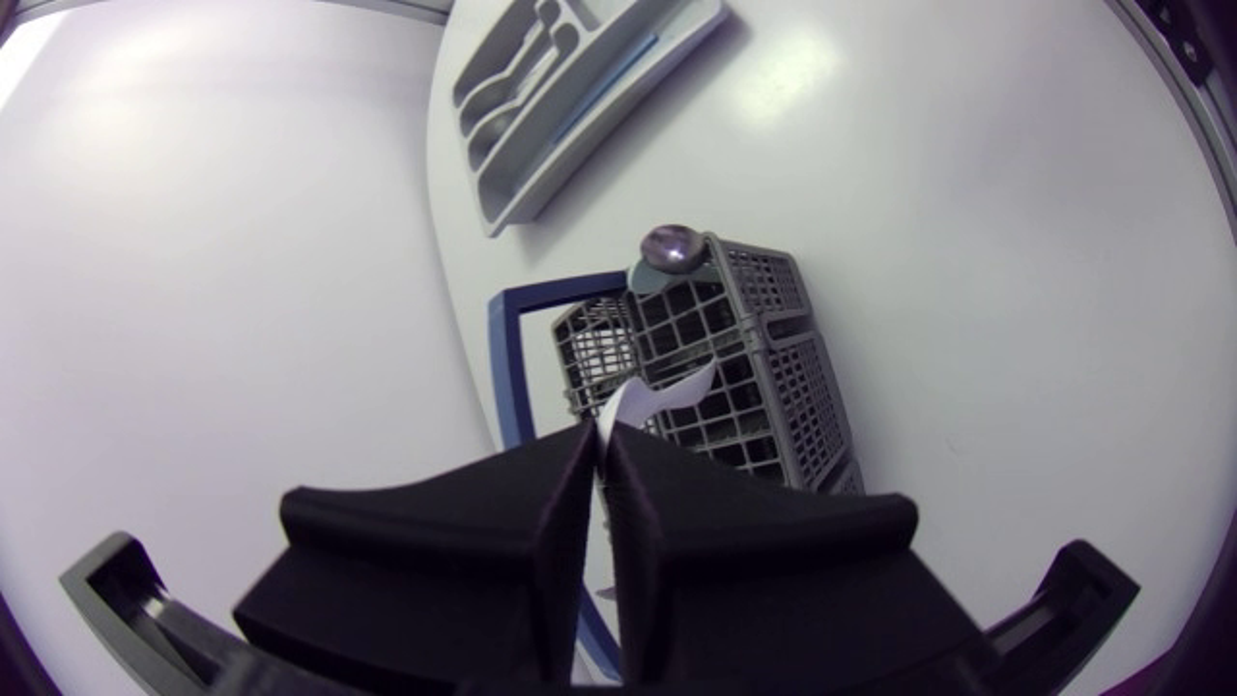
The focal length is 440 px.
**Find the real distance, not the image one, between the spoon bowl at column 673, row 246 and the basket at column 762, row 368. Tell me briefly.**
That's roughly 75 millimeters.

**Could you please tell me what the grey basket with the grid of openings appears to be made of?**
Grey plastic

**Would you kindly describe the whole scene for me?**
A black two-fingered gripper reaches in from the bottom, over a smooth white table. Beneath it is a grey gridded basket holding cutlery, with a blue frame-like piece beside it. A light grey divided tray containing more utensils sits farther away, near the top.

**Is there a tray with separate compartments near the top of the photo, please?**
Yes, there is a light grey compartment tray near the top.

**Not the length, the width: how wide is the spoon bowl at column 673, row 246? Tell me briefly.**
It's about 34 millimeters across.

